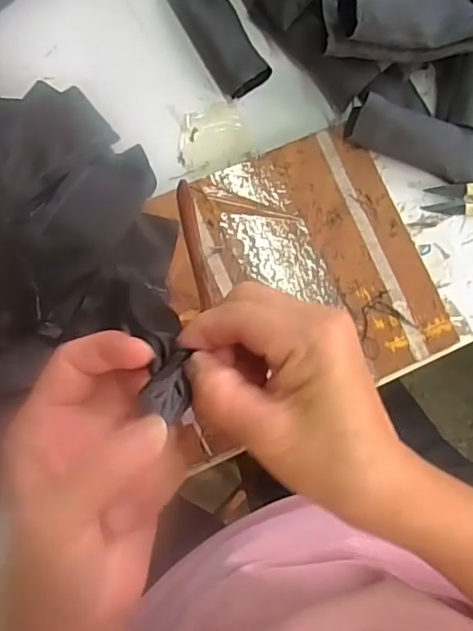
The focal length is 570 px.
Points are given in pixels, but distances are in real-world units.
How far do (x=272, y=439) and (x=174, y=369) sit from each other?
50mm

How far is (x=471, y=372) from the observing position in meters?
1.144

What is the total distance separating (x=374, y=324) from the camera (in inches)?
15.49

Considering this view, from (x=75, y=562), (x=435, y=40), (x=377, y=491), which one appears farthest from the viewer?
(x=435, y=40)

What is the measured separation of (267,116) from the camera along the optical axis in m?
0.419

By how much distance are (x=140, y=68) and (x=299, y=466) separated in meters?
0.327

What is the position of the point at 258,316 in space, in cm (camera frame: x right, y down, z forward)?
(0.9, 0.0, 23.1)

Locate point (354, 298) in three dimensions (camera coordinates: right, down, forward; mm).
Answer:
(81, -12, 393)

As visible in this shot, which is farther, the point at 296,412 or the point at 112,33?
the point at 112,33

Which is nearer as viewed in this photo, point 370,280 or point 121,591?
point 121,591

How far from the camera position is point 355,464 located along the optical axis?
0.223m

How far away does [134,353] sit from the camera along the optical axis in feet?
0.765

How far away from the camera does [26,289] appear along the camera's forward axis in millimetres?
347

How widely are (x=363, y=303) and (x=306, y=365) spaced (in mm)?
187

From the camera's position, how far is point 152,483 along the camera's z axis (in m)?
0.235

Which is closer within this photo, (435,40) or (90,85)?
(435,40)

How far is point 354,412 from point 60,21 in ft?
1.240

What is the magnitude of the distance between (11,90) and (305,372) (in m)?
0.328

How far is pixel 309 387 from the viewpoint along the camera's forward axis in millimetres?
220

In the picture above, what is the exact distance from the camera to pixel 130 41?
422mm

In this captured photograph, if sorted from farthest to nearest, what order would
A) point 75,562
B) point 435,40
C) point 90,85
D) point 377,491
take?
1. point 90,85
2. point 435,40
3. point 377,491
4. point 75,562

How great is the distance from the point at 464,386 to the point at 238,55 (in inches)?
36.75

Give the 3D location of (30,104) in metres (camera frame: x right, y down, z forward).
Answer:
(-0.142, -0.146, 0.385)
